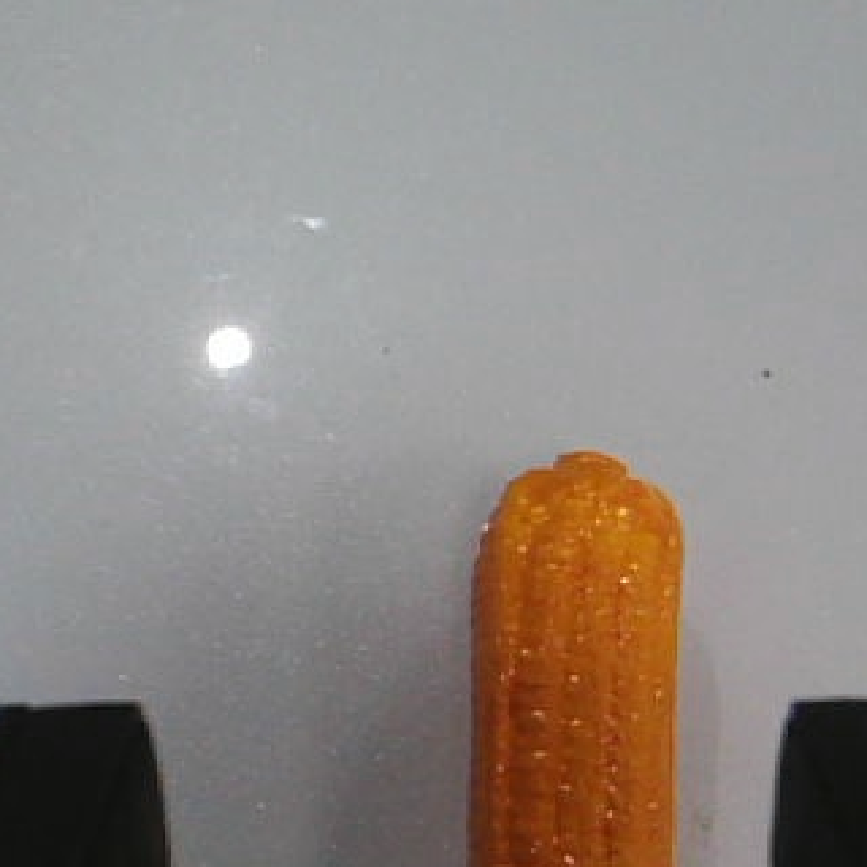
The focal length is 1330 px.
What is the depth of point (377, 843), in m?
0.299
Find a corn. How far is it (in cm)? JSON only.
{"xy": [581, 545], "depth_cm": 28.1}
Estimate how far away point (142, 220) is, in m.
0.373
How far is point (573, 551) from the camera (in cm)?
28.1
